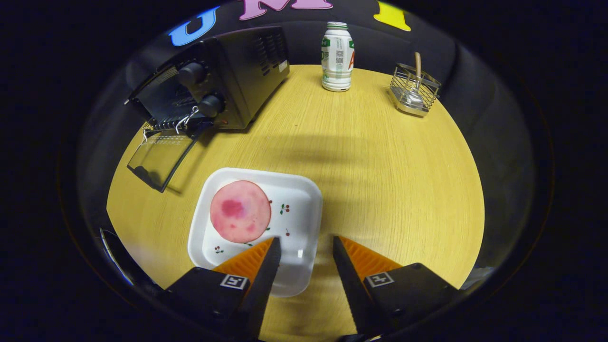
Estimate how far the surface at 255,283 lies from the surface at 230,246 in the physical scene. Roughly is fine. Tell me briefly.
Just about 11 centimeters.

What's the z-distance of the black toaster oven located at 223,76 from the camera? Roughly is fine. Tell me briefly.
Estimated at 12 centimeters.

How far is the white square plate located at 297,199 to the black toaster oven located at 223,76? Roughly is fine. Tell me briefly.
roughly 20 centimeters

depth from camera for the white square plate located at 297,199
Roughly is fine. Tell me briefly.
Estimated at 18 centimeters.

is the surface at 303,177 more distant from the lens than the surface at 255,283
Yes.

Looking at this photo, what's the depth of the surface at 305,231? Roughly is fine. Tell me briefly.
About 17 centimeters from the camera.

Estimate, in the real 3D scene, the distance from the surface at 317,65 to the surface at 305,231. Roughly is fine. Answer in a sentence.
It comes to 52 centimeters.

